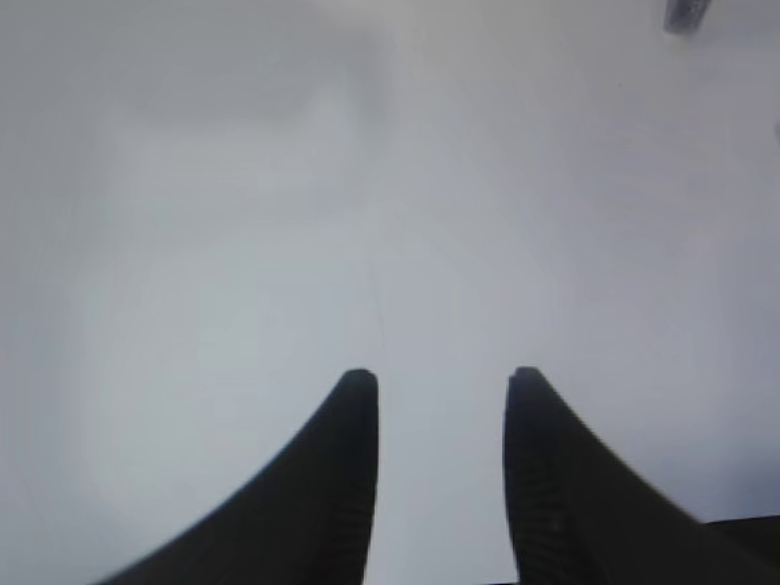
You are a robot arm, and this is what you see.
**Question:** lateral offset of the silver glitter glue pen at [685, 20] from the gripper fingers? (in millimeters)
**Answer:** Right by 115 mm

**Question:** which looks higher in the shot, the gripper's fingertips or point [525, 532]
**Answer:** The gripper's fingertips

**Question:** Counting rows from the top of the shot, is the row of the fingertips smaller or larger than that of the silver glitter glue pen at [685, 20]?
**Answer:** Larger

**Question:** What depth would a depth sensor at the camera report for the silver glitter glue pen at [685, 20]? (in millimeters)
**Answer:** 311 mm

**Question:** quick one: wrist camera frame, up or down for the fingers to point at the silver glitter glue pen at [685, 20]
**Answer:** Up

